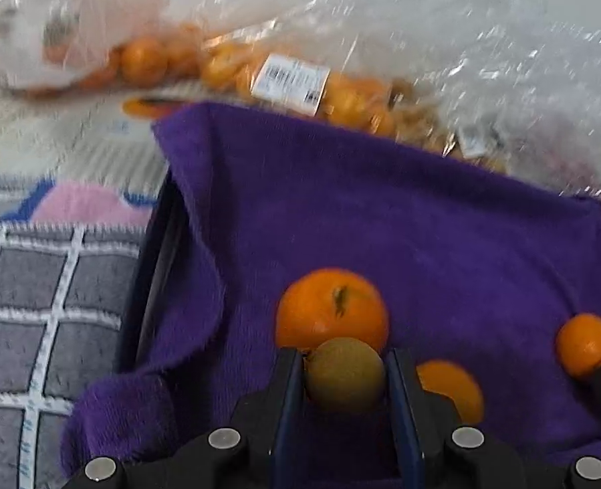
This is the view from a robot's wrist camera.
The photo places the surface at x=299, y=39 at a depth of 30.5 cm.
The distance from the camera to the surface at x=202, y=336 comes out to 14.1 cm.
Given the surface at x=297, y=98 and the surface at x=179, y=350, the farther one from the lens is the surface at x=297, y=98.
From the surface at x=202, y=336 to the surface at x=297, y=98 it is 21.7 cm.
The z-distance from the camera to the surface at x=107, y=106 is 26.2 cm.
The surface at x=150, y=385 sits 10.7 cm from the camera.
Along the camera's viewing axis, the surface at x=36, y=458 is 10.0 cm out.
